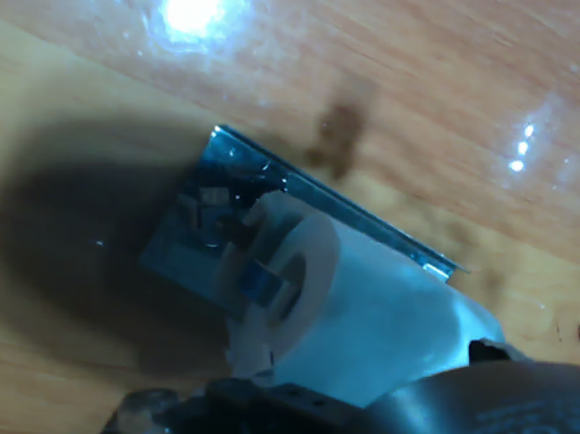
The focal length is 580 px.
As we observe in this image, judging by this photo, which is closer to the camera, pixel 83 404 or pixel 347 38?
pixel 347 38

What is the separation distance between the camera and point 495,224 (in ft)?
1.26

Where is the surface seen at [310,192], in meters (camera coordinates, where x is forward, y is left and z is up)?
(0.350, -0.012, 0.015)

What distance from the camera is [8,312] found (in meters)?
0.34

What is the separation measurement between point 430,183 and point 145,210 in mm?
177

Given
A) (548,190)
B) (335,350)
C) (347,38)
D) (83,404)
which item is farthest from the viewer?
(548,190)

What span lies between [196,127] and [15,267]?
5.25 inches

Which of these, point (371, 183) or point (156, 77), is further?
point (371, 183)

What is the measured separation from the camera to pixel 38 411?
0.36m

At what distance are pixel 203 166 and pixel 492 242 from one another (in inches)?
7.76

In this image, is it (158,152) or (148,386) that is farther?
(148,386)

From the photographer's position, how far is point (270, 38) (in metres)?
0.33

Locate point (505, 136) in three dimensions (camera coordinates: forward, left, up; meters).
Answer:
(0.371, -0.136, 0.051)

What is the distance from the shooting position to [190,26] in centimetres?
31.8

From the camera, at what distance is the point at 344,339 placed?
0.25 m

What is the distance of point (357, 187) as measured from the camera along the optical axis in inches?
14.16

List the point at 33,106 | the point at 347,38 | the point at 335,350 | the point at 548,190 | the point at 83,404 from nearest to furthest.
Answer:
the point at 335,350, the point at 33,106, the point at 347,38, the point at 83,404, the point at 548,190

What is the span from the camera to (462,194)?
375mm

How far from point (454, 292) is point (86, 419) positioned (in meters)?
0.24

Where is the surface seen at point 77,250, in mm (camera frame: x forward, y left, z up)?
(335, 125, -19)

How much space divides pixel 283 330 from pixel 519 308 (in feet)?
0.69

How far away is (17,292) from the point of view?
33.4 centimetres
